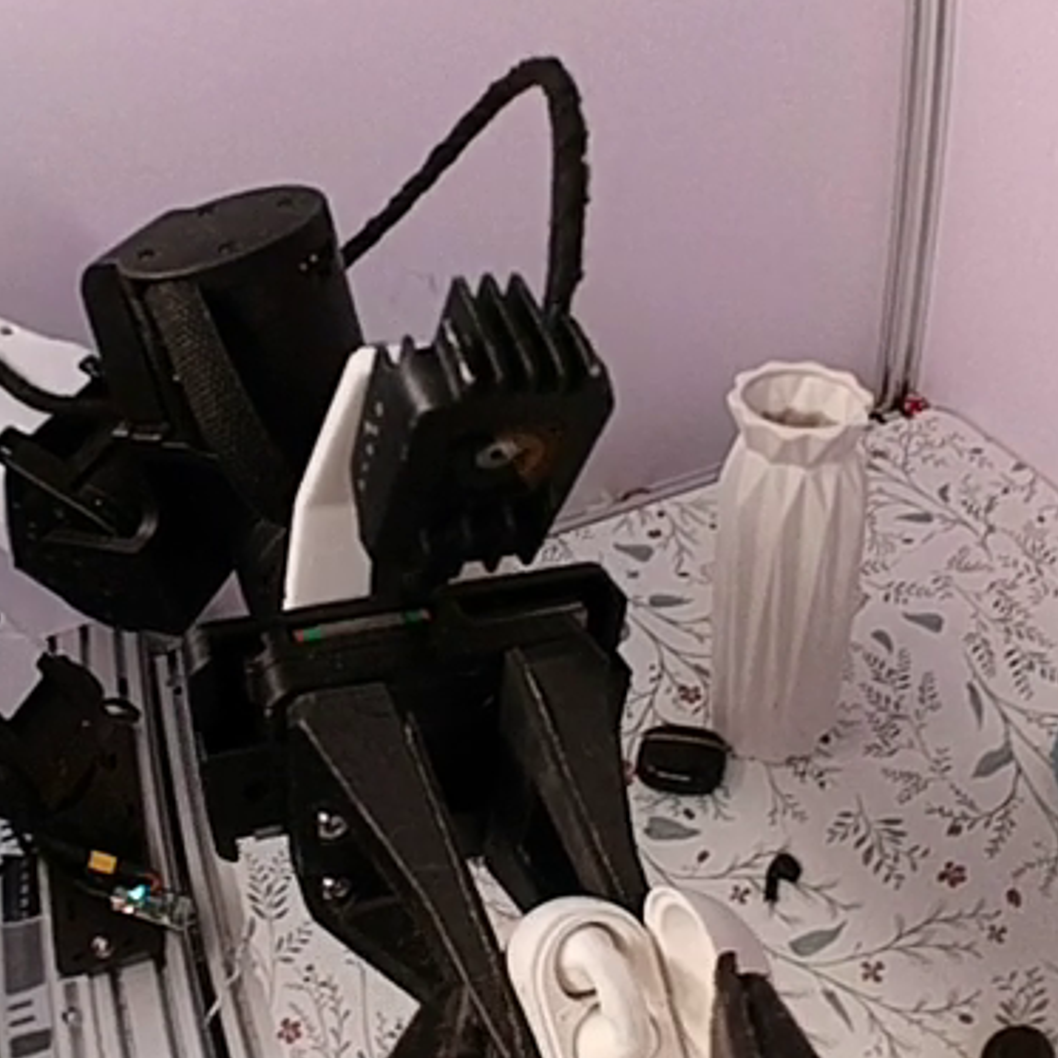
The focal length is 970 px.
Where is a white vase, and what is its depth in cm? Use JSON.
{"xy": [792, 483], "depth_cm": 45.4}
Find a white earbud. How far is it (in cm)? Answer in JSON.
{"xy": [616, 1039], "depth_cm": 13.8}
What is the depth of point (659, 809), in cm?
55.8
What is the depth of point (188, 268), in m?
0.206
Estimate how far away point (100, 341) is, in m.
0.239
